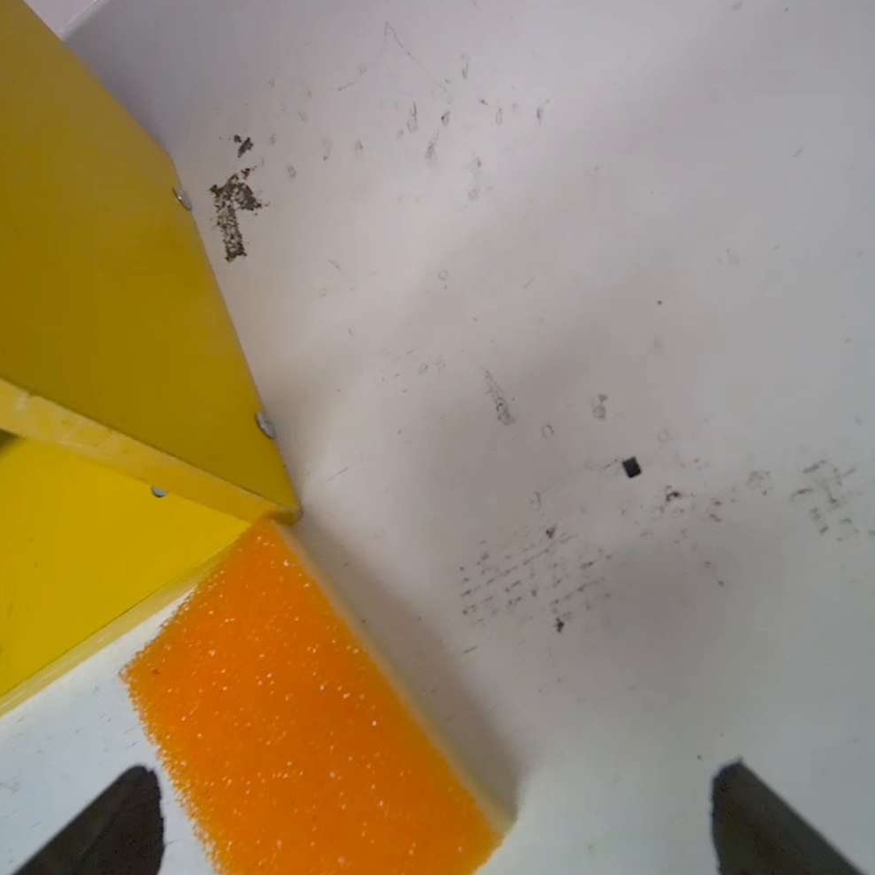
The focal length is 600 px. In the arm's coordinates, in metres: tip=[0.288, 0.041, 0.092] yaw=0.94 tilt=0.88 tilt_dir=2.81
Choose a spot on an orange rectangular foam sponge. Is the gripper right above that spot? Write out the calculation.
Orange rectangular foam sponge: at (347, 827)
Where the gripper would land: (531, 746)
Error right in the picture ≈ -0.046 m
Error up in the picture ≈ -0.017 m
Picture right, in the arm's axes = (cos(yaw), sin(yaw)) = (cos(0.94), sin(0.94)) = (0.590, 0.808)
Picture up, in the arm's axes = (-sin(yaw), cos(yaw)) = (-0.808, 0.590)
Move = error right * picture right + error up * picture up = -0.046 * (0.590, 0.808) + (-0.017) * (-0.808, 0.590) = (-0.013, -0.047) m
Target = tip + move = (0.288, 0.041) + (-0.013, -0.047) = (0.275, -0.006) m
Length of the move = sqrt((-0.013)^2 + (-0.047)^2) = 0.049 m
Lined up (within 0.02 m)? 0.049 >= 0.02, so no
